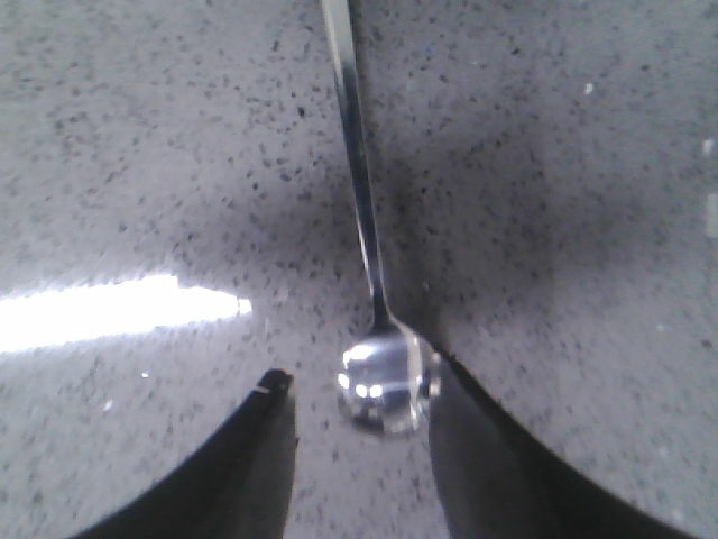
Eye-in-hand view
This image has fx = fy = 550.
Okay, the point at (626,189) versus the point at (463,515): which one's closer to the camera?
the point at (463,515)

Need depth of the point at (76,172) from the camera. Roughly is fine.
171 mm

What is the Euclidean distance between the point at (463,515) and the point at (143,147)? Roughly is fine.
139 mm

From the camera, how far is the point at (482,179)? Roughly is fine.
185 mm

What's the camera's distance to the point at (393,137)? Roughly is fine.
179 mm

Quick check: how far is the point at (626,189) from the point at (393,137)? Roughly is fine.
82 mm

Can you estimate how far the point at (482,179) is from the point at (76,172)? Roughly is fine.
129 mm

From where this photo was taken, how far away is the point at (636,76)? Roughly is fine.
184 mm

